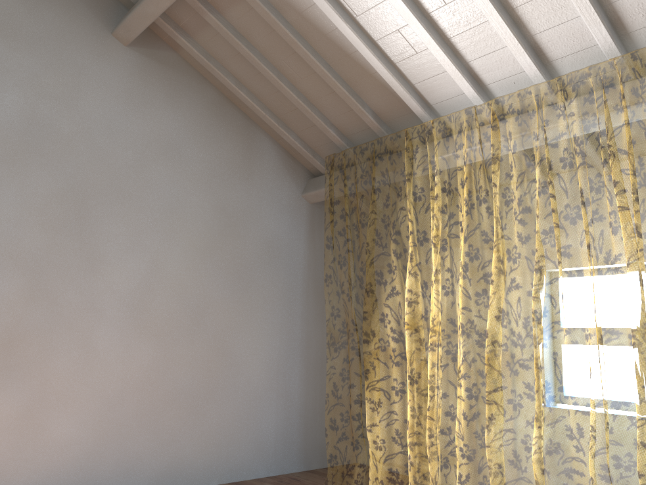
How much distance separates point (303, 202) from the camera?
5230mm

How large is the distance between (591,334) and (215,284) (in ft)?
26.1

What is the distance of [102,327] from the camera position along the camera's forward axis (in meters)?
3.96

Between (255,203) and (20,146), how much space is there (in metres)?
1.82

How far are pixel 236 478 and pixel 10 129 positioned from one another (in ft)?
9.75

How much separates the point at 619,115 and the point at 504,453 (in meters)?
6.78

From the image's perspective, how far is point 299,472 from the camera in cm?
487

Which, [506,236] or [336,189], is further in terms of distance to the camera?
[336,189]

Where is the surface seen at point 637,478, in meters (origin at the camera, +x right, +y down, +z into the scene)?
(5.25, 3.95, 9.73)

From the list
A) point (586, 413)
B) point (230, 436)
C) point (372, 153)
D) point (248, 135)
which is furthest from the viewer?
point (372, 153)

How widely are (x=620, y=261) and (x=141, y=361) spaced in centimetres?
913

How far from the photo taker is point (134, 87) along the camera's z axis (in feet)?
14.1

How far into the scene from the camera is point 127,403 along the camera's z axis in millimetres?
4019

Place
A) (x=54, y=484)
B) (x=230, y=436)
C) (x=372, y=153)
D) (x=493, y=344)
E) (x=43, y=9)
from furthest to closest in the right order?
1. (x=493, y=344)
2. (x=372, y=153)
3. (x=230, y=436)
4. (x=43, y=9)
5. (x=54, y=484)

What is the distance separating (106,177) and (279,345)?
1930 mm

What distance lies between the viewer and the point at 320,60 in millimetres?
3998

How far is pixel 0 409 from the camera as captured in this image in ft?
11.6

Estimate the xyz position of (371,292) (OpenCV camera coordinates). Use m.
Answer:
(2.08, 2.15, 24.92)

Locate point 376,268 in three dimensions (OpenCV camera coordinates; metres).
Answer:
(1.36, 0.66, 14.86)

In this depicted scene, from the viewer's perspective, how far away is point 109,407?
394 cm

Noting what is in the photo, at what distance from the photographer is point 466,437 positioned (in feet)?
40.1

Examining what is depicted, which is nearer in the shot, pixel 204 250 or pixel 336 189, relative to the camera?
pixel 204 250

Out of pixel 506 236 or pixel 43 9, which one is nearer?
pixel 43 9
